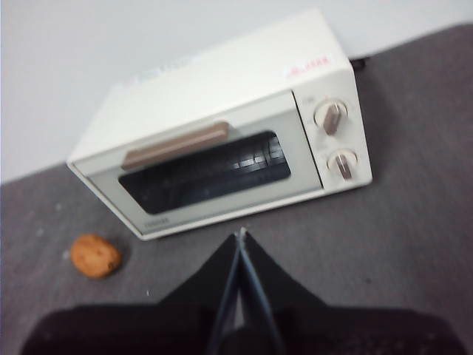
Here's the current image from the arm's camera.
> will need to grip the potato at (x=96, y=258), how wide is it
0.079m
